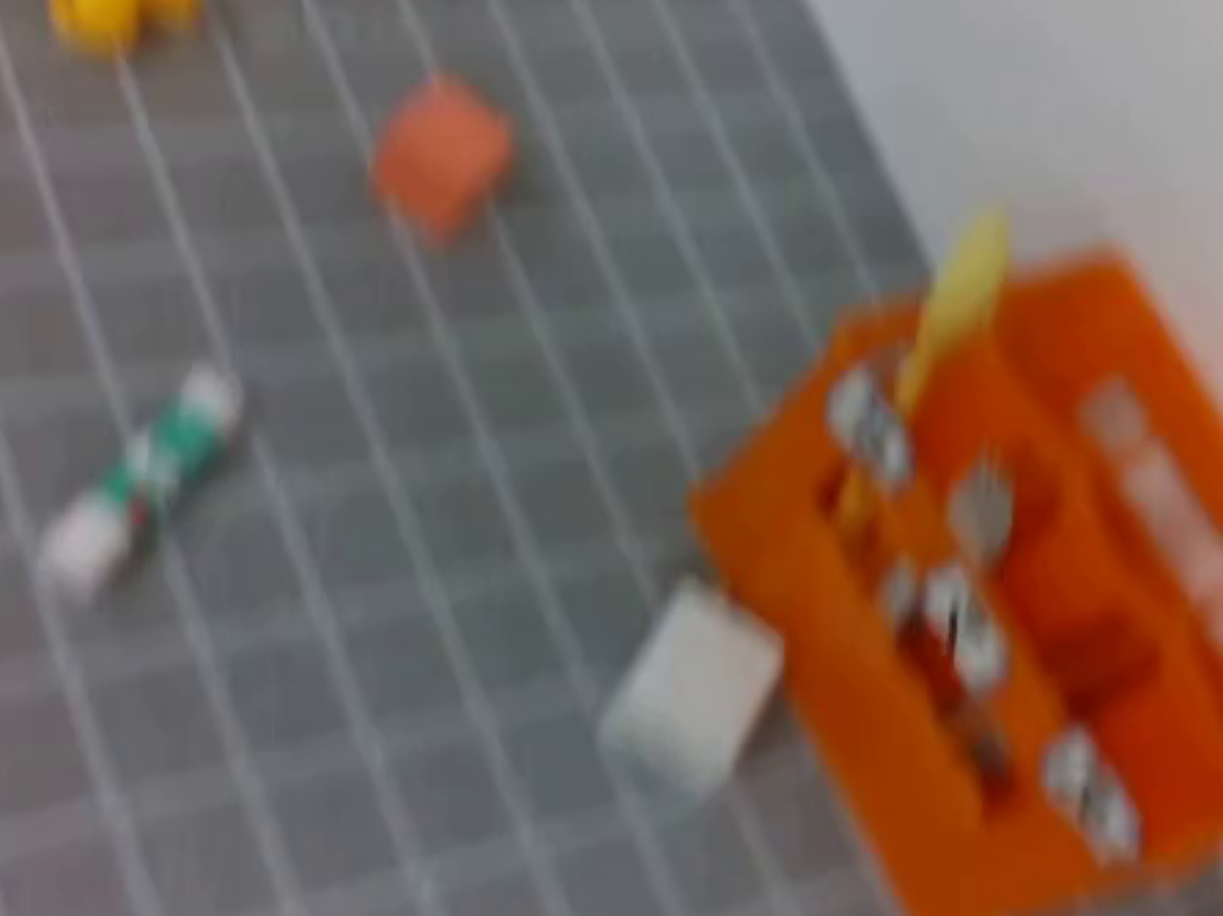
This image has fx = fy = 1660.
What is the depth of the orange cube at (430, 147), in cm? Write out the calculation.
Physical span ≈ 4.2 cm
Endpoints: (393, 120), (488, 191)
Span in pixels = sqrt((488 - 393)^2 + (191 - 120)^2) = 119 px
Depth = focal length * physical span / span in pixels = 1660 * 4.2 / 119 = 58.6 cm
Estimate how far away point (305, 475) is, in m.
0.554
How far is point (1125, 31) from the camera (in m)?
0.606
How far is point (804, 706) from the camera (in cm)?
60.4
